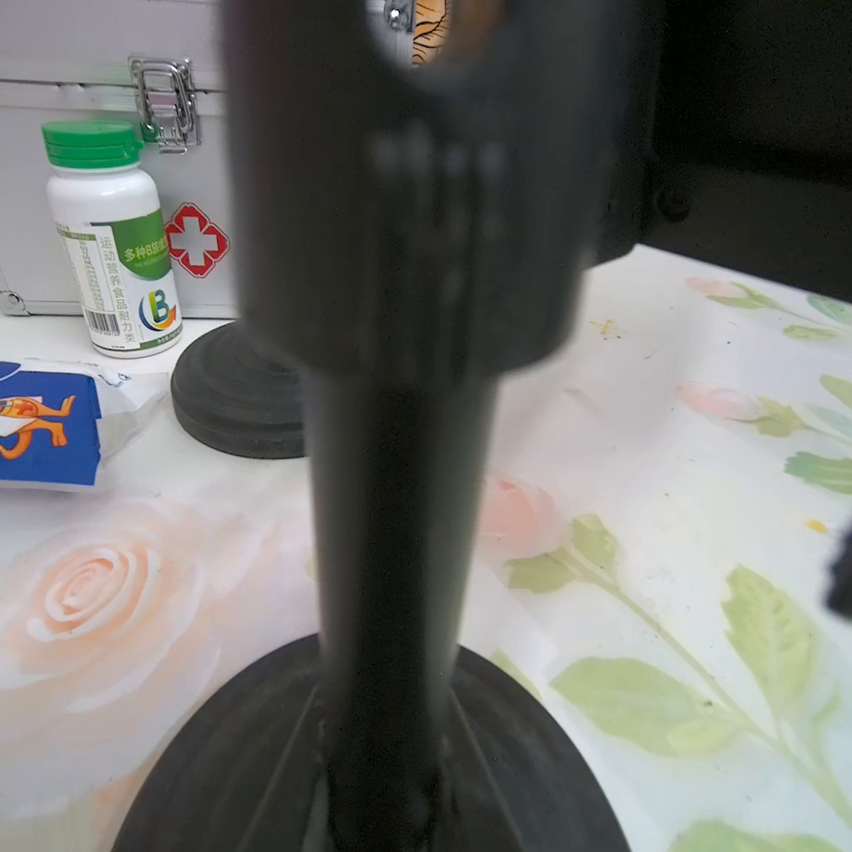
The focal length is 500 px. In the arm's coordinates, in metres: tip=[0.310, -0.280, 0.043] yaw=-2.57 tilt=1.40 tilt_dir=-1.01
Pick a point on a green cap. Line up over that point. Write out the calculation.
Green cap: pixel (84, 143)
Where the gripper would land: (387, 715)
Error right in the image ≈ -0.145 m
Error up in the image ≈ 0.223 m
Image right, in the arm's axes = (cos(yaw), sin(yaw)) = (cos(-2.57), sin(-2.57)) = (-0.841, -0.541)
Image up, in the arm's axes = (-sin(yaw), cos(yaw)) = (0.541, -0.841)
Move = error right × image right + error up × image up = -0.145 × (-0.841, -0.541) + 0.223 × (0.541, -0.841) = (0.243, -0.109) m
Goal = tip + move = (0.310, -0.280) + (0.243, -0.109) = (0.553, -0.389) m
Distance to move = √(0.243² + (-0.109)²) = 0.266 m
Lined up already (within 0.02 m)? 0.266 ≥ 0.02, so no
